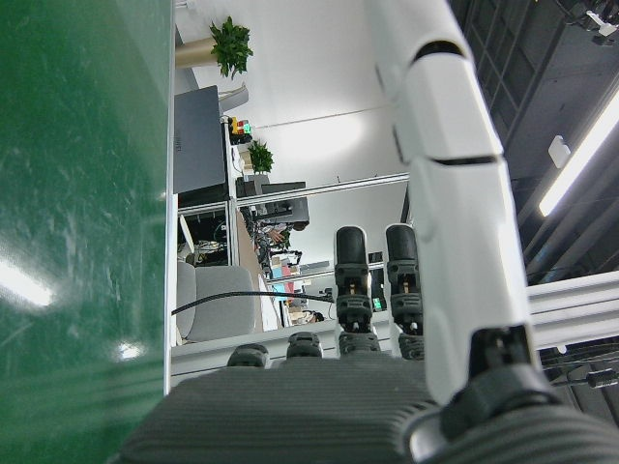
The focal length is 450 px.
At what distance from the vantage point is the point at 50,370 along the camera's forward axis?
17.1cm

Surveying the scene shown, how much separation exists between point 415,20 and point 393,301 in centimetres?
14.2

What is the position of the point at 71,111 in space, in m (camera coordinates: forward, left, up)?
(0.223, 0.119, 0.062)

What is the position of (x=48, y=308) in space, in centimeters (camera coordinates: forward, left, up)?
(17.6, 10.3, -2.9)

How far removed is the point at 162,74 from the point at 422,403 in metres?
0.43

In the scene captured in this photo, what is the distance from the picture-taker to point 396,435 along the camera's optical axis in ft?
0.30

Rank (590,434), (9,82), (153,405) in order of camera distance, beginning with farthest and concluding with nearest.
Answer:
(153,405), (9,82), (590,434)

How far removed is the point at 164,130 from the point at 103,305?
0.769 feet

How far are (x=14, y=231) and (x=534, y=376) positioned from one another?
0.17 meters

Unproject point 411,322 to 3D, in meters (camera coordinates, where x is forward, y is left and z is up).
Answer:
(0.216, -0.048, -0.042)

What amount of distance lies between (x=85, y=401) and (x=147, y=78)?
0.28 meters

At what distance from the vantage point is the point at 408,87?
0.11 meters

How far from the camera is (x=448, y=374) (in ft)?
0.31

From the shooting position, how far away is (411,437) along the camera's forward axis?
92mm

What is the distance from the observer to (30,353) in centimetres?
16.0

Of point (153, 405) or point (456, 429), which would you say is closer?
point (456, 429)

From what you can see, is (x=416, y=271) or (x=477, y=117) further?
(x=416, y=271)

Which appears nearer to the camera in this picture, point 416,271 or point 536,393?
point 536,393

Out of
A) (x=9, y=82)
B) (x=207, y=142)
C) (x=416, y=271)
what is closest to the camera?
(x=9, y=82)

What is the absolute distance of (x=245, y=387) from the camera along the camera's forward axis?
11.5 centimetres

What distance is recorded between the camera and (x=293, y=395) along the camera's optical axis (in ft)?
0.36

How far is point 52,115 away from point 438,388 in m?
0.20

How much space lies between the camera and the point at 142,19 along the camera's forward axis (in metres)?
0.39
